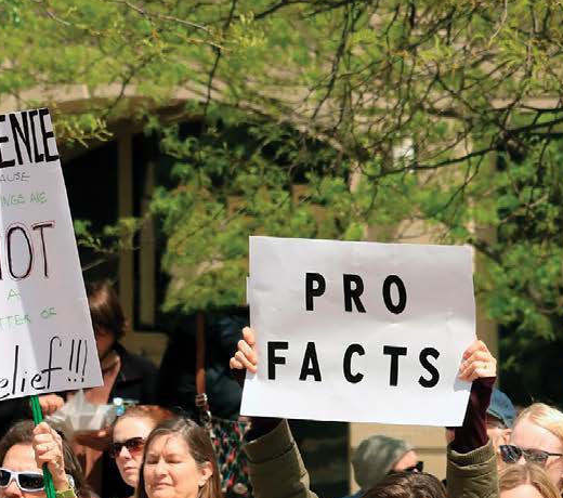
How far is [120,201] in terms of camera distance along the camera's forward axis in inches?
1452

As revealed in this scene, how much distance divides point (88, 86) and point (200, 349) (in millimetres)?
8956

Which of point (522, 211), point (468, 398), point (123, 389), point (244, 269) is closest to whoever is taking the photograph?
point (468, 398)

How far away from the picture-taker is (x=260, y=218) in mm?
26358

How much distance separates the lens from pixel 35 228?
1243 cm

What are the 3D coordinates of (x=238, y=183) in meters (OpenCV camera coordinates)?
(-0.26, -0.40, 26.86)

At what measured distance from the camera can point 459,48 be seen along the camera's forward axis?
22.2m

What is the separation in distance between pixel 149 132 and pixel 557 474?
18.1m

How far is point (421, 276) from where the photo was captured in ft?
40.9

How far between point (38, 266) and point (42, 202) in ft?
0.63

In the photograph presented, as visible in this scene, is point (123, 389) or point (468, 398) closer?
point (468, 398)

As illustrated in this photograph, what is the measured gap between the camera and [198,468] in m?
14.4

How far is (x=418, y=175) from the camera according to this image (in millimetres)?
29798

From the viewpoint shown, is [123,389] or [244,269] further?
[244,269]

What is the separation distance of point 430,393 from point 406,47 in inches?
347

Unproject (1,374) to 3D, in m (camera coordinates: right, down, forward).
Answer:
(-0.79, 0.35, 12.50)

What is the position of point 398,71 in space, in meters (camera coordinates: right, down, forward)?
(0.57, -0.85, 21.45)

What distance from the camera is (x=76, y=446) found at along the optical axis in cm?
1794

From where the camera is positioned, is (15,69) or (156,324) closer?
(15,69)

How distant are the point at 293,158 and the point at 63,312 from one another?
10.3 metres

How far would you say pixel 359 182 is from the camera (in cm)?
2924

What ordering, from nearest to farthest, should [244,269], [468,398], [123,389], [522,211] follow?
[468,398]
[123,389]
[522,211]
[244,269]

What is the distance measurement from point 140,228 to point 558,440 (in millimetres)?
15676
